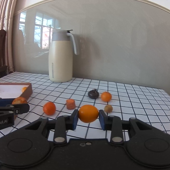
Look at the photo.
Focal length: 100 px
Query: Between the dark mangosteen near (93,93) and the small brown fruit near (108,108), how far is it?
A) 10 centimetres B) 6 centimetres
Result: A) 10 centimetres
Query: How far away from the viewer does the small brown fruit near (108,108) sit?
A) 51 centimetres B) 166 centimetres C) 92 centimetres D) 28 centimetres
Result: D) 28 centimetres
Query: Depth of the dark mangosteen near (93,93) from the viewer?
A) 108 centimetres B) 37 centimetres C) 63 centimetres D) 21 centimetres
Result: B) 37 centimetres
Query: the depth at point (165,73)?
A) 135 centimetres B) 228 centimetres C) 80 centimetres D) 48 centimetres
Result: D) 48 centimetres
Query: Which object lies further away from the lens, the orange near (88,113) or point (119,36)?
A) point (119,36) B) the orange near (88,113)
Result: A) point (119,36)
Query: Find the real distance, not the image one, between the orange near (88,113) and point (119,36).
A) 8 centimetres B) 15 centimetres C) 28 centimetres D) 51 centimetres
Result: D) 51 centimetres
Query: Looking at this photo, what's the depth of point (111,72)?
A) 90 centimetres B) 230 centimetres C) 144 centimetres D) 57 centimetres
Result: D) 57 centimetres
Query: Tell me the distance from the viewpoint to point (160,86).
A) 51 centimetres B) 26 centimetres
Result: A) 51 centimetres
